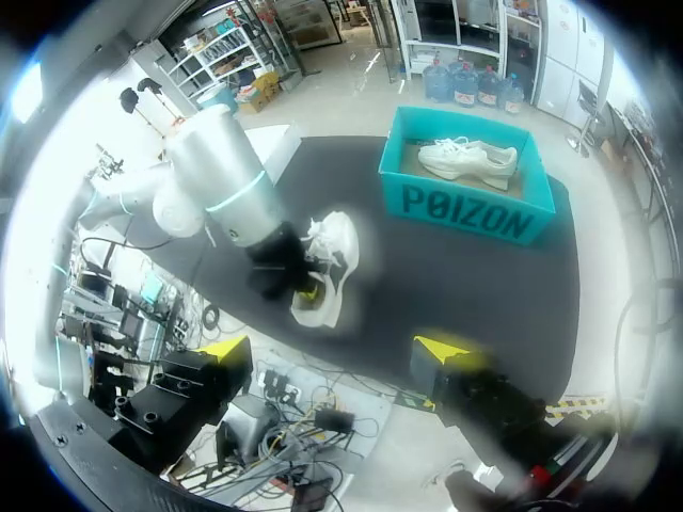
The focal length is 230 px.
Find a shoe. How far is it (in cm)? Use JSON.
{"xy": [333, 250], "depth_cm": 49.8}
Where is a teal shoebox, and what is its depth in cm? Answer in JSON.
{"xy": [513, 216], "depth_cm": 35.9}
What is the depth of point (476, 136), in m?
0.479
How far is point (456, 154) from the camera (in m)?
0.483
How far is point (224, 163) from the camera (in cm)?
21.9
